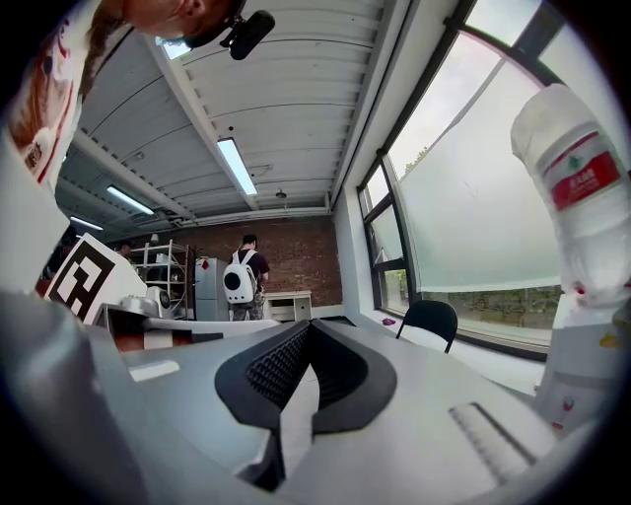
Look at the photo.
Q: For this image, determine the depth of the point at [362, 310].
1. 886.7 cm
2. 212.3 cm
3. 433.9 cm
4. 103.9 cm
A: 2
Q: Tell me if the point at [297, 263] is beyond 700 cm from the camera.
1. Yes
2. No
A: 2
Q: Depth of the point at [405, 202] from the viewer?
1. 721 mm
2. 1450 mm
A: 2
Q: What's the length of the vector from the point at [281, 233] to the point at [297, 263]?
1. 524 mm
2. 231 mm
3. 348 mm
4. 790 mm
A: 4
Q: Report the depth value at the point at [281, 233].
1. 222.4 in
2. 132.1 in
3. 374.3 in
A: 2
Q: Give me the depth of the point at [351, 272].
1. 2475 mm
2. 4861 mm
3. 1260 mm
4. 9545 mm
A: 1
